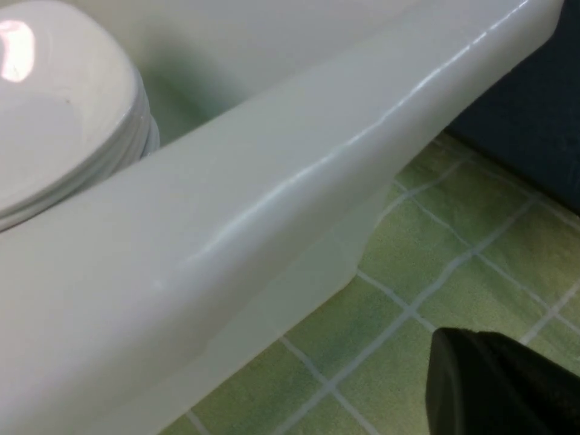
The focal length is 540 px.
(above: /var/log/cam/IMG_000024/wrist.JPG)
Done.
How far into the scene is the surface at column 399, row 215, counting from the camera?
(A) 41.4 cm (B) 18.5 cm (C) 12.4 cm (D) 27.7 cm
(D)
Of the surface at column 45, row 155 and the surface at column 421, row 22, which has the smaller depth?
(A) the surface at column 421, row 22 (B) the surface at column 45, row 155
(A)
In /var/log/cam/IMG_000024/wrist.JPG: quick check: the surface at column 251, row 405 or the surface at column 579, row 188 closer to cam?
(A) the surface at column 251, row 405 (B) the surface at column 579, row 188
(A)
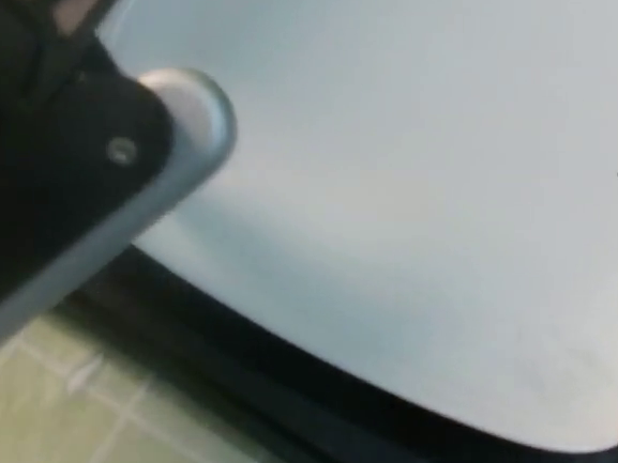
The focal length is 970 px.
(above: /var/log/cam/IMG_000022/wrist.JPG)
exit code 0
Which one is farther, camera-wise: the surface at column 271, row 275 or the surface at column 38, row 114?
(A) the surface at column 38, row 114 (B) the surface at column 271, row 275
(B)
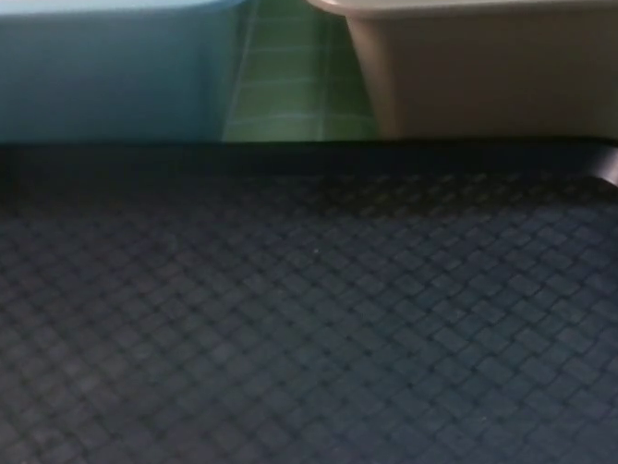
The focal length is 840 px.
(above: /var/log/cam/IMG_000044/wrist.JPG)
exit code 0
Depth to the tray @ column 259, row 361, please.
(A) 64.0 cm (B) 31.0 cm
(B)
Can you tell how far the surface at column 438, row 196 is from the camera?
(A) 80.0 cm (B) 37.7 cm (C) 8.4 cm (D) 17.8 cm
(B)
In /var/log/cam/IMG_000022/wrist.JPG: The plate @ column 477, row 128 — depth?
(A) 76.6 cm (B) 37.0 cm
(B)
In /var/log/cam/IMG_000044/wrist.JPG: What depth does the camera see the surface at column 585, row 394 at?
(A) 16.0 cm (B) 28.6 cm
(B)
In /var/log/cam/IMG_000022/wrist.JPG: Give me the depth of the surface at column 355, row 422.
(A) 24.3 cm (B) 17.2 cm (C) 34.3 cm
(C)
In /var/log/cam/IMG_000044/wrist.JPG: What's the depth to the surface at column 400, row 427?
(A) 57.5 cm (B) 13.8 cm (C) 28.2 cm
(C)
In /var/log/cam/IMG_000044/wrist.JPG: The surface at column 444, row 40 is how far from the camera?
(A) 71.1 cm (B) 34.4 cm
(B)
